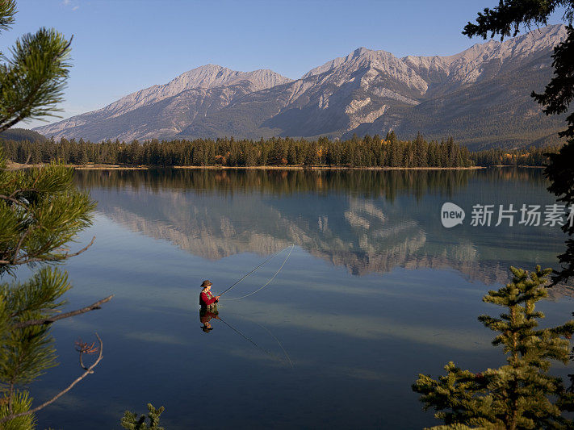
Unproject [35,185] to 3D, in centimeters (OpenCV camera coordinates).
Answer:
(-339, -39, 591)

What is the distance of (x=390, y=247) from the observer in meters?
46.5

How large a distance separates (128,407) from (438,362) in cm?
1287

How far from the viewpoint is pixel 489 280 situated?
110 ft

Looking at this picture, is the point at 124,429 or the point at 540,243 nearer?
the point at 124,429

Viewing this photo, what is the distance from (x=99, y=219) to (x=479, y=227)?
54.9 metres

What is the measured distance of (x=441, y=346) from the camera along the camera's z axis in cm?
2075

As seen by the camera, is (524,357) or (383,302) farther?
(383,302)

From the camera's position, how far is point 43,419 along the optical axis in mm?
15103

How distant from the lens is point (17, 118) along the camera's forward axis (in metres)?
5.04

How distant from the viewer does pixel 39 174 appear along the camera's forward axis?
19.2ft

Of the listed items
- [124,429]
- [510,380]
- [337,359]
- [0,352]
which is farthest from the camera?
[337,359]

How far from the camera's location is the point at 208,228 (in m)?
58.0

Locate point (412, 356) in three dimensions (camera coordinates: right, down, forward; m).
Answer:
(5.78, 6.51, 19.79)

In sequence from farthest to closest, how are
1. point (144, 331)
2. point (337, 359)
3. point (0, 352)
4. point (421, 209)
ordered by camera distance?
point (421, 209)
point (144, 331)
point (337, 359)
point (0, 352)

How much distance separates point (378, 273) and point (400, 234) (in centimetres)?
1939

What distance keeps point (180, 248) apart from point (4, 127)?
42.4m

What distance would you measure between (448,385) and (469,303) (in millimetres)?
20296

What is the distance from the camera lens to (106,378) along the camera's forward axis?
18.0 meters

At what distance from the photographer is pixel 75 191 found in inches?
244

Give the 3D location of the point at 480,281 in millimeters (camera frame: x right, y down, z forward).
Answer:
(14938, 5159, 32935)

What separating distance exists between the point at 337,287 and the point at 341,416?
16.7 m

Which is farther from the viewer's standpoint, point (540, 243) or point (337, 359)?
point (540, 243)
